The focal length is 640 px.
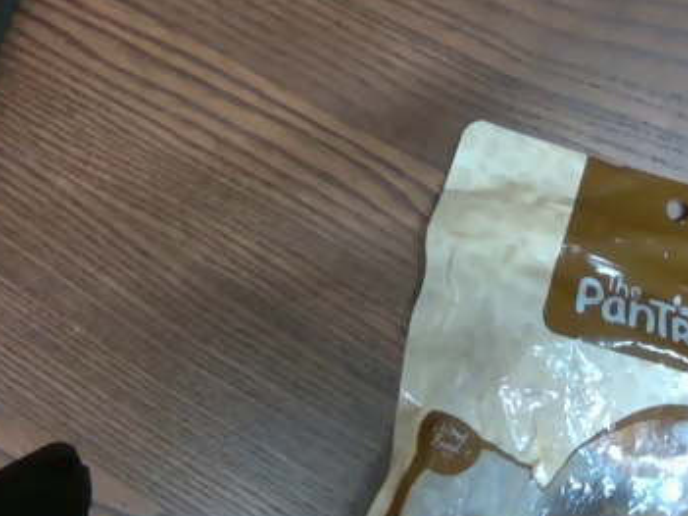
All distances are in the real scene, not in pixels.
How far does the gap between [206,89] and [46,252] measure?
9.0 centimetres

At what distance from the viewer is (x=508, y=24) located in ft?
0.719

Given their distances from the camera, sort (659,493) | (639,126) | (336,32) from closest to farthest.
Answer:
(659,493) → (639,126) → (336,32)

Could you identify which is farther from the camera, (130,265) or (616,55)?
(130,265)

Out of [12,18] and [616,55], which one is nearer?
[616,55]

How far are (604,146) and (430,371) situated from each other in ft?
0.325

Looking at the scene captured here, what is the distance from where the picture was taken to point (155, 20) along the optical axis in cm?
24.7

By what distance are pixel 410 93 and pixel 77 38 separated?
0.130m

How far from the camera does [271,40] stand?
0.237 meters

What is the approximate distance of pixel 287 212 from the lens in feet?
0.781

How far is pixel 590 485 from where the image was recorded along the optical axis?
19.4 cm

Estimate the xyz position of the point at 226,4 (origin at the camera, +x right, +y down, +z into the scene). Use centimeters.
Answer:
(-4.3, -9.4, 24.1)

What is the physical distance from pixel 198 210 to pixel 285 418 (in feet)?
0.276

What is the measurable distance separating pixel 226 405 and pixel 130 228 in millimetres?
76

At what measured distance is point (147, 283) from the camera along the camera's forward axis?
0.823ft

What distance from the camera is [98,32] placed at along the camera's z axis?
25.2cm

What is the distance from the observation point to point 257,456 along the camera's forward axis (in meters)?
0.244

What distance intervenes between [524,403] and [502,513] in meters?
0.037

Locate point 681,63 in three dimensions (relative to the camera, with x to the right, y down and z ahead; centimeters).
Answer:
(11.6, -6.7, 20.7)

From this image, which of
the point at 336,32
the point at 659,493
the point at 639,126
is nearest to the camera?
the point at 659,493

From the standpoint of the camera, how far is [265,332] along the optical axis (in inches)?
9.50

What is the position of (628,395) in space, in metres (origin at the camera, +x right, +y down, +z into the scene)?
(0.088, 0.043, 0.188)

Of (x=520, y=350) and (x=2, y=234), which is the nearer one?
(x=520, y=350)
